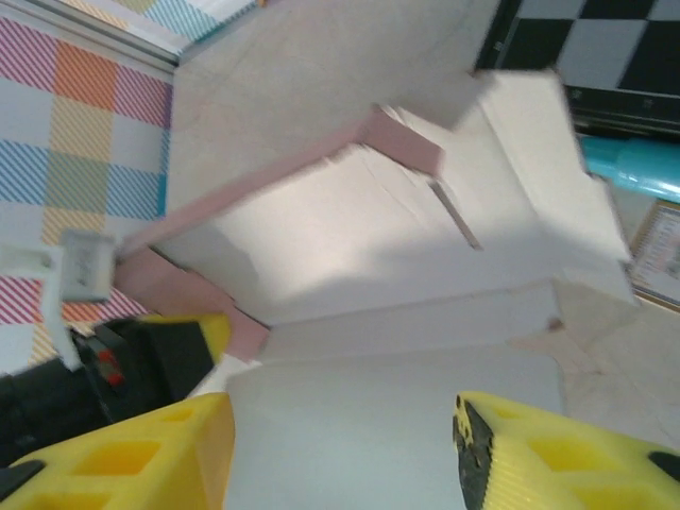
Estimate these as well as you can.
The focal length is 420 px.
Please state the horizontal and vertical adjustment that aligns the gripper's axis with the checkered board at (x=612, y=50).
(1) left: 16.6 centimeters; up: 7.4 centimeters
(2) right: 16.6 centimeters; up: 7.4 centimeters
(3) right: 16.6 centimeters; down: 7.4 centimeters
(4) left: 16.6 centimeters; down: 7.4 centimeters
2

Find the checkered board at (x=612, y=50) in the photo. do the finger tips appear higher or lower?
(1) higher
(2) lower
2

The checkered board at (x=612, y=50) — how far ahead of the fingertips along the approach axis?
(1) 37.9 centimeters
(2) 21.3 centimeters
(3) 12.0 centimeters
2

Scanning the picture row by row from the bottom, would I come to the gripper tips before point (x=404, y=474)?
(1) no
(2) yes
1

